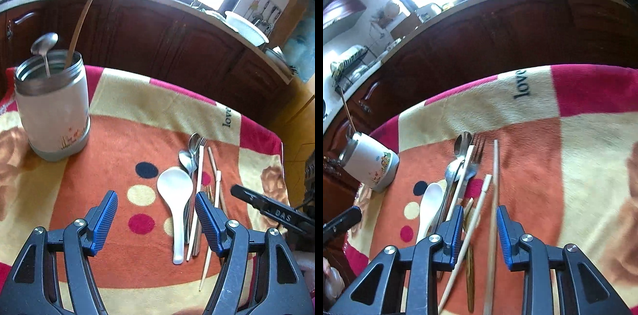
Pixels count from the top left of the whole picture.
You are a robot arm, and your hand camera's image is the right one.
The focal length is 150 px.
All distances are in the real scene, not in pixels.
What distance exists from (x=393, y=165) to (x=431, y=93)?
91.5 centimetres

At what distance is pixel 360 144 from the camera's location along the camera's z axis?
8.89 inches

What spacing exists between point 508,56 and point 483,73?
0.20m

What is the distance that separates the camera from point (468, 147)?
21.4cm

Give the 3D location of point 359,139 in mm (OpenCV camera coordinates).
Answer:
(-242, -43, 227)

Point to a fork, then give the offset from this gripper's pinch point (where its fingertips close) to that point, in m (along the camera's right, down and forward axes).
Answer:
[473,157], offset (-0.008, -0.049, 0.084)

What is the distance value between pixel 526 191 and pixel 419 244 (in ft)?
0.42

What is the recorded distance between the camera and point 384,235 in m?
0.21

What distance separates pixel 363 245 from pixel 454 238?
34.3 centimetres

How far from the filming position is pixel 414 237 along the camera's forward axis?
0.19 m

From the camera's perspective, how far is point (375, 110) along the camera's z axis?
0.79 meters

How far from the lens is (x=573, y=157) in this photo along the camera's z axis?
156 millimetres

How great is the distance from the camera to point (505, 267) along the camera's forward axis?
4.80 inches

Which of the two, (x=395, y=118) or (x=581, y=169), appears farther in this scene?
(x=395, y=118)

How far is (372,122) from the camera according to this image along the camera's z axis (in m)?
0.77

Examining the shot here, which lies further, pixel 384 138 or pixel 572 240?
pixel 384 138

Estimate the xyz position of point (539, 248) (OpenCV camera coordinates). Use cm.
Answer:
(3.1, 4.7, 6.3)

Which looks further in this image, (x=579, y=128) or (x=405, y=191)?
(x=405, y=191)
